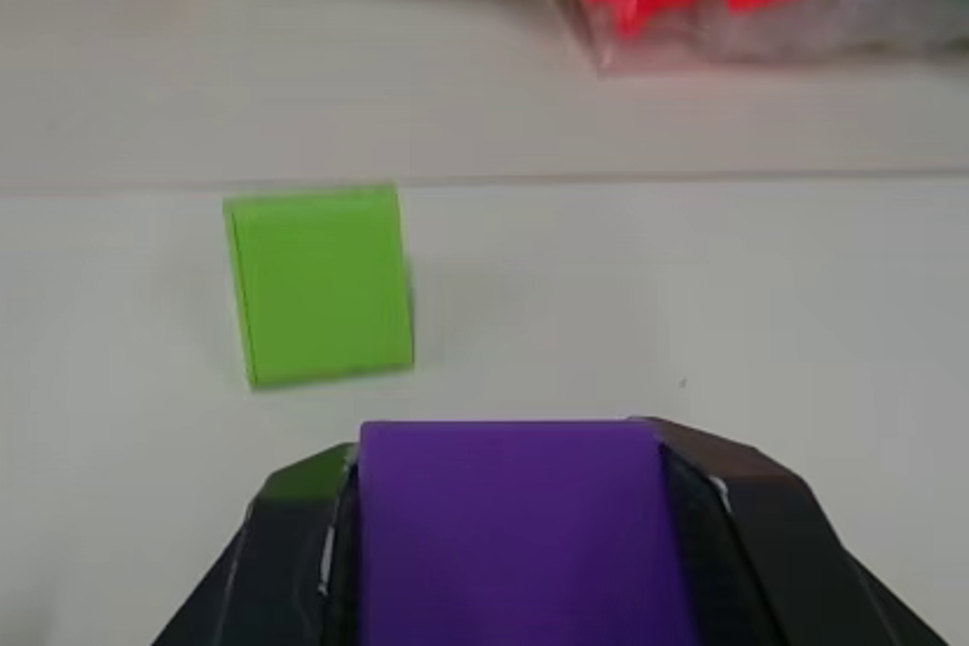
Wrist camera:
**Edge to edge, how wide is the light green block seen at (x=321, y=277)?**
approximately 0.029 meters

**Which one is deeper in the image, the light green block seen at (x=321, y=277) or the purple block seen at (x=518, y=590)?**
the light green block

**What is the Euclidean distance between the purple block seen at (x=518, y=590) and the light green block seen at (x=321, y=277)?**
approximately 0.091 meters

